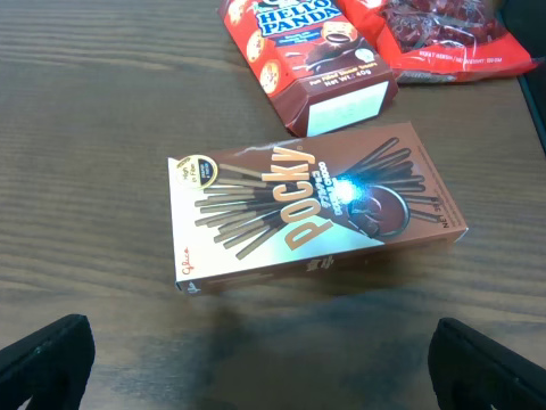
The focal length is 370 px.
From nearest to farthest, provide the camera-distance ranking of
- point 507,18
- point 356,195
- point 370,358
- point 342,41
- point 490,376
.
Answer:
1. point 490,376
2. point 370,358
3. point 356,195
4. point 342,41
5. point 507,18

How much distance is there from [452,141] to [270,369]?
0.19 m

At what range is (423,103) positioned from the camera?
269mm

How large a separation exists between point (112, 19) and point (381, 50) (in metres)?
0.23

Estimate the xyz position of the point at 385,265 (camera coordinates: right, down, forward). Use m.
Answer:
(0.061, 0.033, 0.203)

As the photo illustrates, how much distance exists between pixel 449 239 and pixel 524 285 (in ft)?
0.16

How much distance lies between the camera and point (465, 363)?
0.08 m

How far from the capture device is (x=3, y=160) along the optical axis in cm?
23.8

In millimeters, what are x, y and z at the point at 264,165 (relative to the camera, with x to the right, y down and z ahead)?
(-5, -22, 208)

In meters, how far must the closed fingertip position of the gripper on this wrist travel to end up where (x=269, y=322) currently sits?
0.09

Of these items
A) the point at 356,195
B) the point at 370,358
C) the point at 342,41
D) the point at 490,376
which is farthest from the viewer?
the point at 342,41

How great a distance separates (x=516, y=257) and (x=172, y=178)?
195 millimetres

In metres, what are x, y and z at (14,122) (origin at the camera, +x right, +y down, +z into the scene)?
(-0.186, -0.059, 0.256)

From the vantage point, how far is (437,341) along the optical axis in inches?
3.67

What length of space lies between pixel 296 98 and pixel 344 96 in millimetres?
29

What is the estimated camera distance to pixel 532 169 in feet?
0.79

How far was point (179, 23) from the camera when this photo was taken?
1.046 feet

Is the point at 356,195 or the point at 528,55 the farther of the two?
the point at 528,55

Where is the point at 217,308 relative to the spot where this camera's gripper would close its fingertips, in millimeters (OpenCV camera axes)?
(-24, 19, 94)

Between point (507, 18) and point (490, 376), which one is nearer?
point (490, 376)

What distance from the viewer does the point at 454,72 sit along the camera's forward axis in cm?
25.0

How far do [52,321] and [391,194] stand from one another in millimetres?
188

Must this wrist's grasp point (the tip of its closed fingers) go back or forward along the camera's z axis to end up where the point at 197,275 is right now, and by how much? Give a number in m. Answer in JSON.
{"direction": "forward", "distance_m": 0.079}

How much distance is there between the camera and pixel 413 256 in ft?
0.68

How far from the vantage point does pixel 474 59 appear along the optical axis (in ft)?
0.83

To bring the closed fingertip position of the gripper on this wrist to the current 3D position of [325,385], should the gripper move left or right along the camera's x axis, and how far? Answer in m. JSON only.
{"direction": "right", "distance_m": 0.029}

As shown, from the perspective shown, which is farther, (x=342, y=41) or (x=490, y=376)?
(x=342, y=41)
